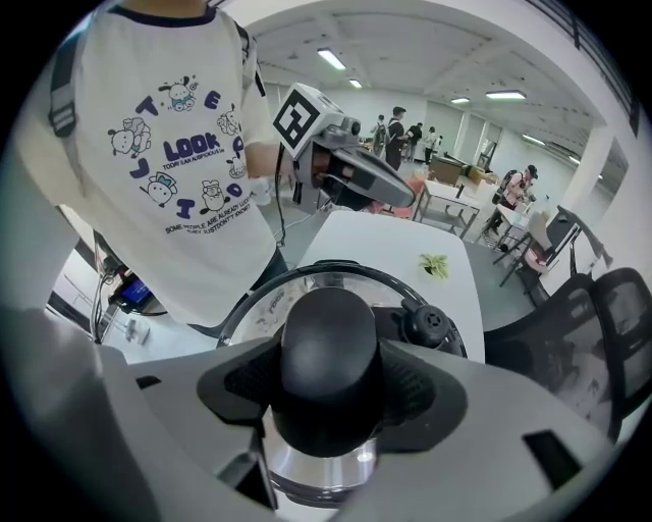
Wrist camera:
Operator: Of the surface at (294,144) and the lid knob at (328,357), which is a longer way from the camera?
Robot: The surface at (294,144).
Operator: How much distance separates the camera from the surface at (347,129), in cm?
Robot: About 14.4 cm.
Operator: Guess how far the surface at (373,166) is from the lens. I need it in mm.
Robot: About 143 mm.
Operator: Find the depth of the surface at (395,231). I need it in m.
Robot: About 0.586 m.
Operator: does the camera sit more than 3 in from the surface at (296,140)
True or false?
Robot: True.
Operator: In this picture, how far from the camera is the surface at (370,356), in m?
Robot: About 0.093 m.
